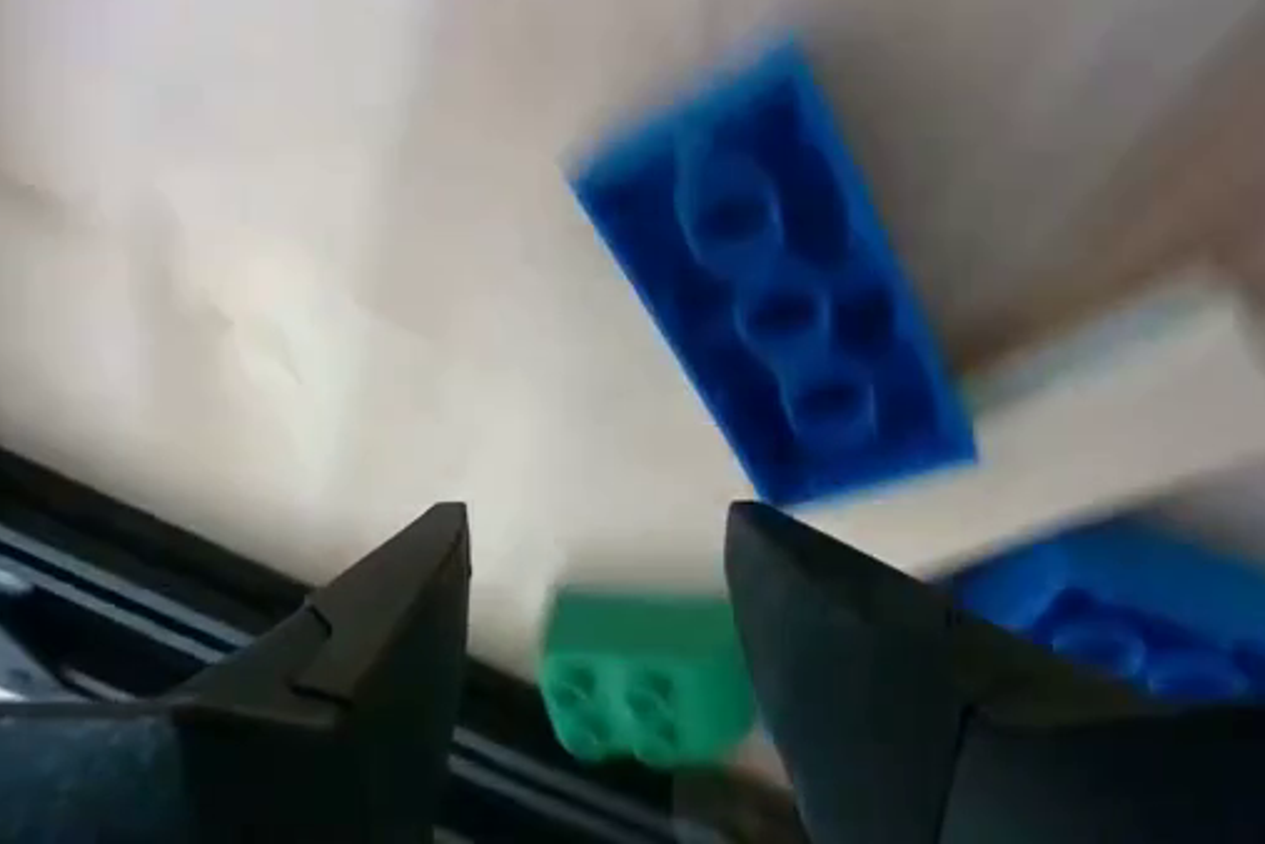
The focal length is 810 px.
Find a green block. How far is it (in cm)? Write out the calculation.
Location: (652, 677)
Edges: (642, 762), (649, 587)
Apparent size = sqrt((649 - 642)**2 + (762 - 587)**2) = 175 px
Real size ~ 3.8 cm
Depth = focal length * real size / apparent size = 810 * 3.8 / 175 = 17.6 cm
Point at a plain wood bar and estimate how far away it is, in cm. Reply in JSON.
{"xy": [1114, 420], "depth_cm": 11.6}
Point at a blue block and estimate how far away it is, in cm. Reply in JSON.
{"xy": [777, 273], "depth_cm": 10.8}
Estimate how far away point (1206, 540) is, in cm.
14.0
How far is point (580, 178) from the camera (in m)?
0.108
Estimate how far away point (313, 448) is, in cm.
18.3
